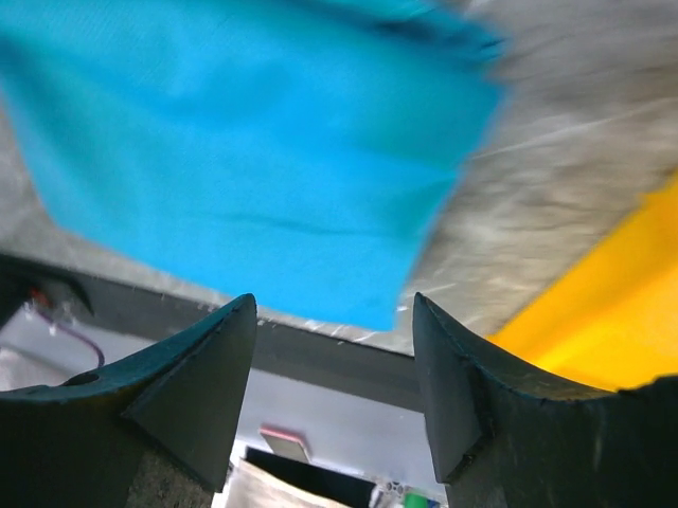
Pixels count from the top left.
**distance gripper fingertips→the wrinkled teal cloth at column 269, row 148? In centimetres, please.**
8.3

